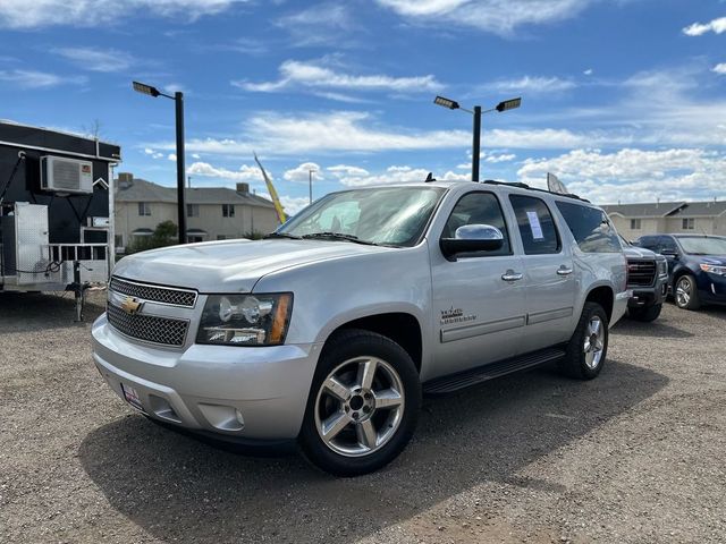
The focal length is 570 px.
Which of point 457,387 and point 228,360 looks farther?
point 457,387

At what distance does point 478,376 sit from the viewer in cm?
414

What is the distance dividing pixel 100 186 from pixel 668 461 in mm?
10069

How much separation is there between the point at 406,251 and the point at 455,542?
1.70 metres

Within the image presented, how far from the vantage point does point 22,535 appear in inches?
109

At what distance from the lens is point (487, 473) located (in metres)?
3.50

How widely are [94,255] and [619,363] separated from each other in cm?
865

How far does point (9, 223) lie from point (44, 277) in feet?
3.17

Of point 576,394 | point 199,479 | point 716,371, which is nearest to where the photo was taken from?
point 199,479

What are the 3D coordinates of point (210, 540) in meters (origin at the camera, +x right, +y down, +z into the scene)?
(-0.73, 1.28, 2.74)

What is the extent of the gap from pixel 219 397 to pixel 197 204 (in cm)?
5193

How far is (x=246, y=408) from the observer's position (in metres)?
2.91

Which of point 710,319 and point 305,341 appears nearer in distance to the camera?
point 305,341

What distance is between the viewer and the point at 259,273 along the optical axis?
302cm

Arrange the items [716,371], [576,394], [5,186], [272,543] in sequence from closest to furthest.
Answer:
[272,543] < [576,394] < [716,371] < [5,186]

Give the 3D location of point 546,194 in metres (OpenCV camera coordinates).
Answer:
(1.71, -0.73, 5.38)

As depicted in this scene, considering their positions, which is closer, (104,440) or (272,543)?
(272,543)

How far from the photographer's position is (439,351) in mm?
3848

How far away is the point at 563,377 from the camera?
5.76 m

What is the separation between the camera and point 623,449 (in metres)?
3.91

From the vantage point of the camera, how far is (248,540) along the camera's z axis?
2.74 metres

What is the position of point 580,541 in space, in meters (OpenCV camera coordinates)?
(1.05, 1.30, 2.77)

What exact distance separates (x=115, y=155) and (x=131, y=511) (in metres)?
9.12
